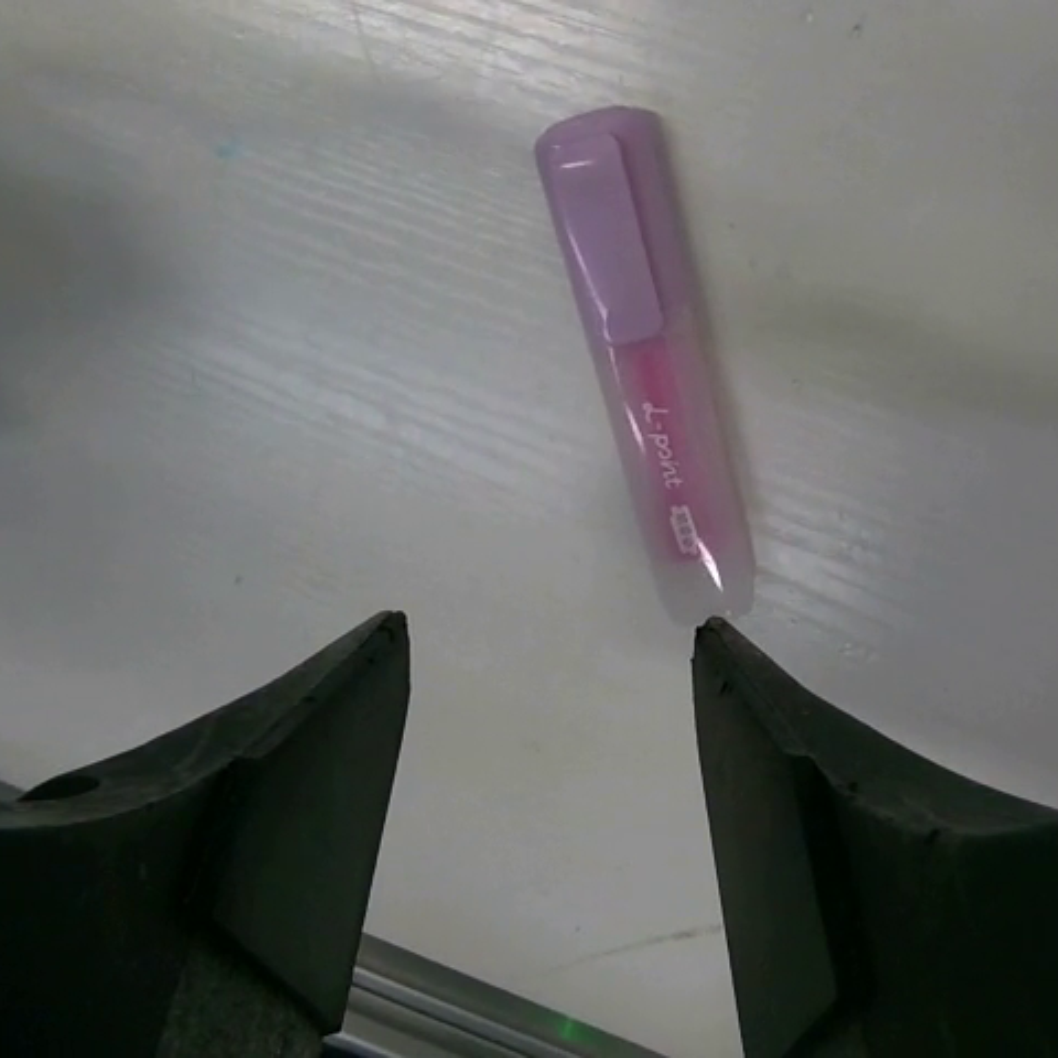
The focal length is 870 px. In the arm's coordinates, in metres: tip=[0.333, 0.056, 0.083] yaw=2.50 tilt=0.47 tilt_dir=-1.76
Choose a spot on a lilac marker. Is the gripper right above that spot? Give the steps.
Lilac marker: at (609, 186)
Where the gripper would land: (621, 484)
Offset right in the image ≈ -0.002 m
Offset up in the image ≈ 0.068 m
Image right, in the arm's axes = (cos(yaw), sin(yaw)) = (cos(2.50), sin(2.50)) = (-0.801, 0.598)
Image up, in the arm's axes = (-sin(yaw), cos(yaw)) = (-0.598, -0.801)
Move = offset right × image right + offset up × image up = -0.002 × (-0.801, 0.598) + 0.068 × (-0.598, -0.801) = (-0.039, -0.056) m
Target = tip + move = (0.333, 0.056) + (-0.039, -0.056) = (0.294, 0.000) m
Length of the move = √((-0.039)² + (-0.056)²) = 0.068 m
Lined up (within 0.02 m)? 0.068 ≥ 0.02, so no
